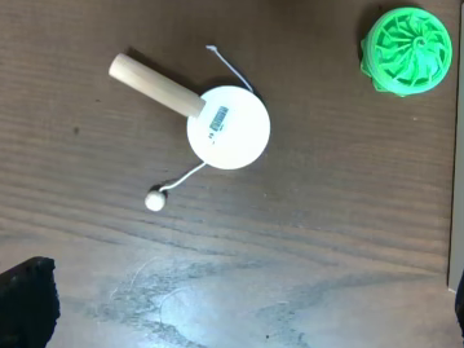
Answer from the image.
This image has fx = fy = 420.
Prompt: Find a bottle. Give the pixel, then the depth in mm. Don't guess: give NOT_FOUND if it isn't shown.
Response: NOT_FOUND

